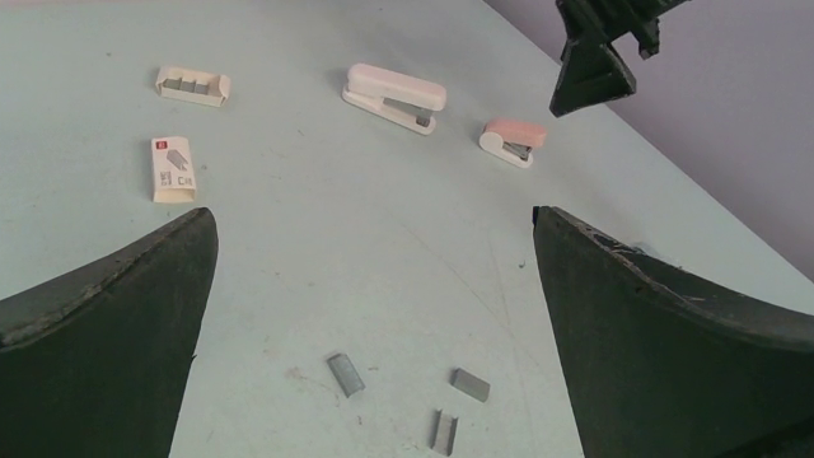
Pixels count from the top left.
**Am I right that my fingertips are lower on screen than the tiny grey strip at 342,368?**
no

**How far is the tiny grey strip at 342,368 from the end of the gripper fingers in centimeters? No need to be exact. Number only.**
25

